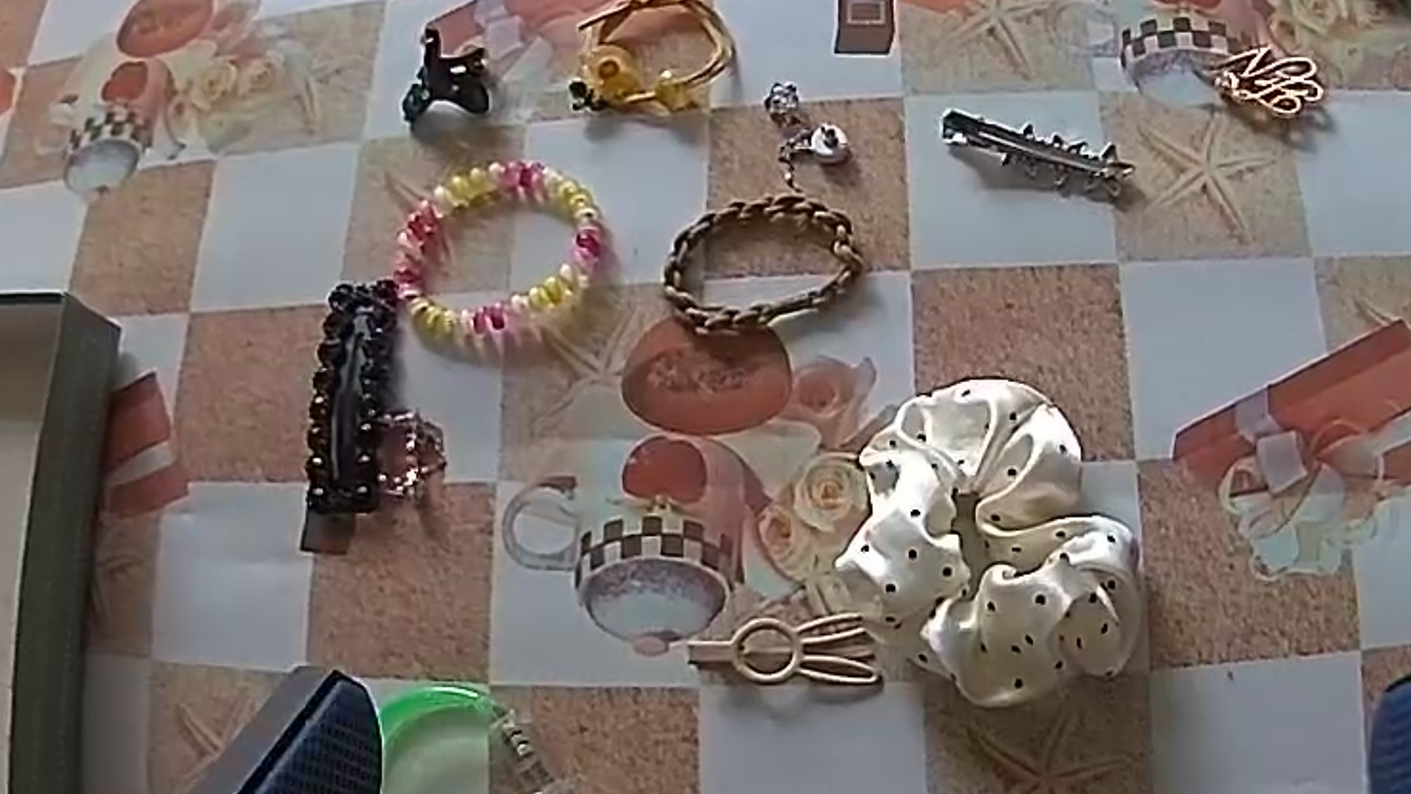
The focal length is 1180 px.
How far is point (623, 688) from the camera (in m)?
0.33
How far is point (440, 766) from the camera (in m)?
0.32
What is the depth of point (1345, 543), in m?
0.33
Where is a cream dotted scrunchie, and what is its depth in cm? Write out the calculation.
Position in the image: (970, 470)
Endpoints: (841, 589), (1088, 513)
Apparent size = √((1088 - 841)² + (589 - 513)²) = 258 px
Actual size ≈ 7.0 cm
Distance from the camera = focal length × actual size / apparent size = 1180 × 7.0 / 258 = 32.0 cm
